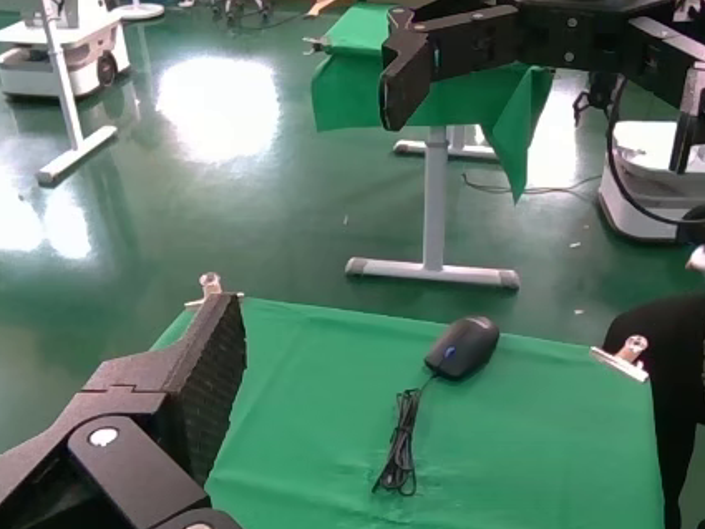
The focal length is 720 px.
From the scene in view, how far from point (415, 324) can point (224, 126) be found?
243.8cm

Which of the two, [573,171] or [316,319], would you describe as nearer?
[316,319]

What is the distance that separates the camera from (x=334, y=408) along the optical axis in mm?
776

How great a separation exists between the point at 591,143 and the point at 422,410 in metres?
2.519

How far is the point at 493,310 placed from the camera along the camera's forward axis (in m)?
2.043

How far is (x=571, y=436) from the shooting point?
2.390 feet

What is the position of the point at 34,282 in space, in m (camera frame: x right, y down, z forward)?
(-0.923, 0.055, 2.221)

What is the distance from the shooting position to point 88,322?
2051mm

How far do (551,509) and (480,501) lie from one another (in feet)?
0.221

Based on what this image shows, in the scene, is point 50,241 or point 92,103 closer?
point 50,241

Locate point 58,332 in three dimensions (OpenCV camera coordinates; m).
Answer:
(-0.776, 0.183, 2.017)

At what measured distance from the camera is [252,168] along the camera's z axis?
2.835 m

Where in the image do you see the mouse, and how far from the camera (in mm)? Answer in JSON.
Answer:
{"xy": [463, 347], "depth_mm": 815}

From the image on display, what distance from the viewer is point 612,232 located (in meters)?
2.378

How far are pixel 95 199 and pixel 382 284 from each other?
1134mm

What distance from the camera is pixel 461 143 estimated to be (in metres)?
3.005

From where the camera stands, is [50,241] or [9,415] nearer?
[9,415]

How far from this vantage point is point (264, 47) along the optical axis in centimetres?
407.3
